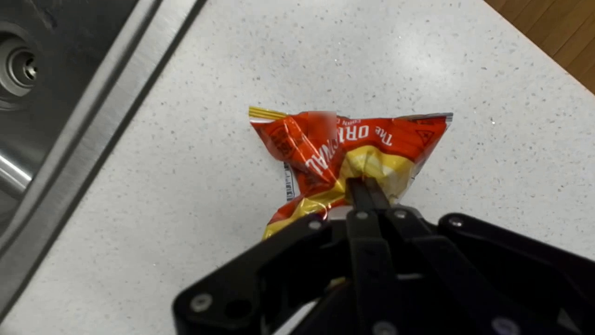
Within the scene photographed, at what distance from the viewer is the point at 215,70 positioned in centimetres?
30.5

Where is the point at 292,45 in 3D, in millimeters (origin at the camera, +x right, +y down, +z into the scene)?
(-7, -103, 298)

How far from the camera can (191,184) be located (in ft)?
1.073

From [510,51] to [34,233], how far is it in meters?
0.483

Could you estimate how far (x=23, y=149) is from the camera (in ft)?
1.505

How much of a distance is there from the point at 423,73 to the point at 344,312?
26.4 cm

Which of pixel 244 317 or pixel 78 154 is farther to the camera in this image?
pixel 78 154

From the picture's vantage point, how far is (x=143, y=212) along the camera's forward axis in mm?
335

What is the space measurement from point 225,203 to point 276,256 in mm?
236

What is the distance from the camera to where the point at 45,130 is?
18.14 inches

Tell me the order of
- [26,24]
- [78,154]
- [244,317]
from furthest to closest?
[26,24], [78,154], [244,317]

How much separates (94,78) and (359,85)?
24.4 centimetres

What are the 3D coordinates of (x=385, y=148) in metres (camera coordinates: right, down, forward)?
(0.041, -0.008, 0.165)

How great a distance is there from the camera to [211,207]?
331mm

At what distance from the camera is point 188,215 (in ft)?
1.094

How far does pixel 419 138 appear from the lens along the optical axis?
167 mm

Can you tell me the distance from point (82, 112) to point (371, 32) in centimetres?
27.5

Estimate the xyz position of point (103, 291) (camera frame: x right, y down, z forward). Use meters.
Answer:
(-0.206, 0.134, 0.355)

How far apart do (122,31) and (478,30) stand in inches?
12.20

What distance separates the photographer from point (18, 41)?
456 mm

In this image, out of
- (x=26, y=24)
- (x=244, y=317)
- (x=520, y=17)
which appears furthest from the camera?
(x=520, y=17)

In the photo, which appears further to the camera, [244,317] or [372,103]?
[372,103]

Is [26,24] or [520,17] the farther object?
[520,17]
